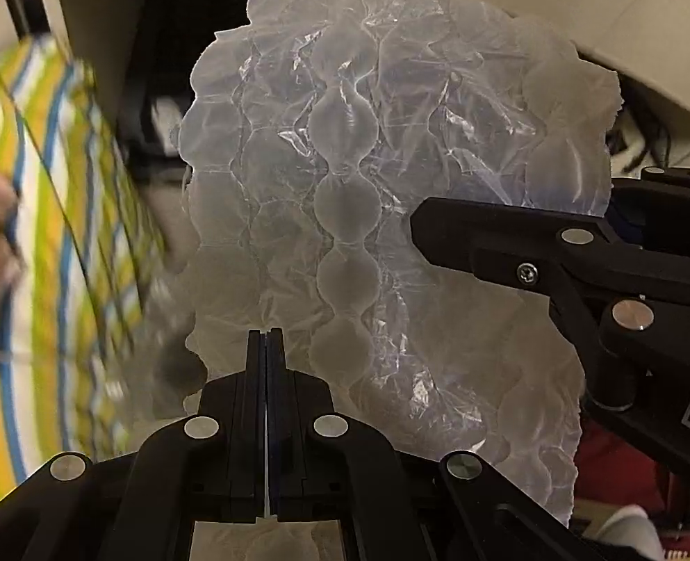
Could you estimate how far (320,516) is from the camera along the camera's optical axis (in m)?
0.069

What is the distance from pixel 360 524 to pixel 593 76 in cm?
10.8

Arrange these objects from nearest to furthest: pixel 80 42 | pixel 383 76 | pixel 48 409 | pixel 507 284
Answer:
1. pixel 507 284
2. pixel 383 76
3. pixel 48 409
4. pixel 80 42

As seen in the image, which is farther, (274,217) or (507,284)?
(274,217)

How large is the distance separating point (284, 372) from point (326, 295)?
0.034 meters

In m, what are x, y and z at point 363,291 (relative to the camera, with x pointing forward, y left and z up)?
(0.121, -0.005, -0.003)

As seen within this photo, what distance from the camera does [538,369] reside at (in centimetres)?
11.1

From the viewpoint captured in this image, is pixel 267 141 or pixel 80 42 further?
pixel 80 42

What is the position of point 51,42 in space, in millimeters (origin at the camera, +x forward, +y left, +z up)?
(327, 311, 257)

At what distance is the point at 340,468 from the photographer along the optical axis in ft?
0.235

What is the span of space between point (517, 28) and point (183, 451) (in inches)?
4.99

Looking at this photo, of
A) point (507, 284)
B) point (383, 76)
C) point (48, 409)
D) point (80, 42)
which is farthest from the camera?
point (80, 42)

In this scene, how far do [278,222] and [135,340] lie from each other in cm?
36.5

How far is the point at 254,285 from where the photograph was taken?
0.420ft

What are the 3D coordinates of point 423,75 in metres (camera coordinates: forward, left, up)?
(0.103, -0.023, 0.053)

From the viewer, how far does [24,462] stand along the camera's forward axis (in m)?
0.255

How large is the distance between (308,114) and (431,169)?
3.9cm

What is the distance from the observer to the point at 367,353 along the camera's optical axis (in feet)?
0.405

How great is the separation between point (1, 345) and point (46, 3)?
32.8cm

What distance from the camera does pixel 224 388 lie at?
0.293 ft

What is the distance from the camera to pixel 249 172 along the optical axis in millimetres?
121

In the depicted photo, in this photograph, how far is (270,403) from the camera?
86 mm
